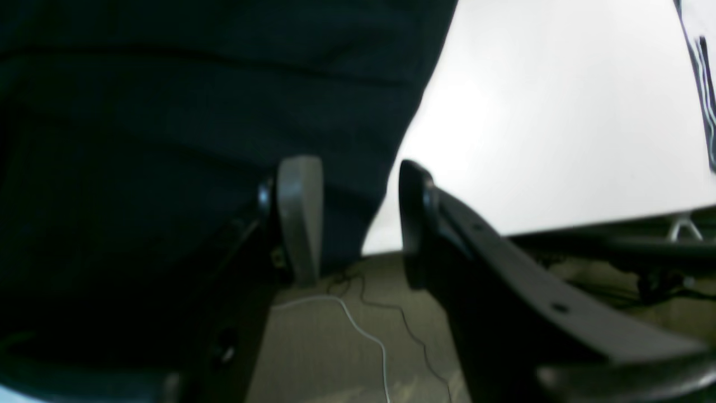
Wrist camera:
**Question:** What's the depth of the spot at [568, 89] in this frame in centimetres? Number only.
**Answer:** 23.6

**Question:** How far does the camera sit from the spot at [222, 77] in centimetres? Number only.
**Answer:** 15.8

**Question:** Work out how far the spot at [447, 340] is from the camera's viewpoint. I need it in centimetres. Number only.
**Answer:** 102.4

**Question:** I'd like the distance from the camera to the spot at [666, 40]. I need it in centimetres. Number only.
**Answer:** 27.5

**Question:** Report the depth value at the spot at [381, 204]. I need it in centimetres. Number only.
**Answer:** 17.8

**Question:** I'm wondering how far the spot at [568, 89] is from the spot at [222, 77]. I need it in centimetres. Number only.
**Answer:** 24.7

